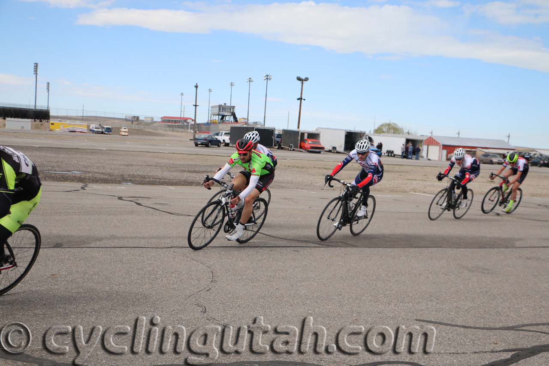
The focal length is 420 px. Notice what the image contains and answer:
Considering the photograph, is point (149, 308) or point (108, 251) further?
point (108, 251)

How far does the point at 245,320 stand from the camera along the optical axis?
401 cm

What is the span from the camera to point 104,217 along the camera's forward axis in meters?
8.26

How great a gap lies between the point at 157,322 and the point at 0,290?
1689 mm

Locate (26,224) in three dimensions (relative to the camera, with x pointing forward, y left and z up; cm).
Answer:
(432, 255, -43)

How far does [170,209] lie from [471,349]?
24.2 feet

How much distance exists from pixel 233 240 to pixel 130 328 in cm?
356

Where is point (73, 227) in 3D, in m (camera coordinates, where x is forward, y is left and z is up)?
(7.26, 3.47, -0.77)

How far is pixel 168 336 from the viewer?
11.9 ft

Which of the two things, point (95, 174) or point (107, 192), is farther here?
point (95, 174)

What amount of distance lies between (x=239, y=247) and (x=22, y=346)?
3.82m

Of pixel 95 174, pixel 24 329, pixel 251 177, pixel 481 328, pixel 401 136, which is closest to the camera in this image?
pixel 24 329

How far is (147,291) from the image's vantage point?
15.0 ft

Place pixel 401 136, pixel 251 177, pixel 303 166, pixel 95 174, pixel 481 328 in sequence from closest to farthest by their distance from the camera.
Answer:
pixel 481 328
pixel 251 177
pixel 95 174
pixel 303 166
pixel 401 136

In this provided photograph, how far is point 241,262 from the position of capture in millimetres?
5914

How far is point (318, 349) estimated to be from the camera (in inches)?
141

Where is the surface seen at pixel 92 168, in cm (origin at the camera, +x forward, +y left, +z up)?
(1777, 770, 60)

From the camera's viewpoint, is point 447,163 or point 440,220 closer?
point 440,220

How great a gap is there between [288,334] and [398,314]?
1.34 metres

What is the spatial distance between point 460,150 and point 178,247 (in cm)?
783

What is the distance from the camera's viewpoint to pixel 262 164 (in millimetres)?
6695

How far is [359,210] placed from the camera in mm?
8359

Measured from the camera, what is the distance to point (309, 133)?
2160 inches
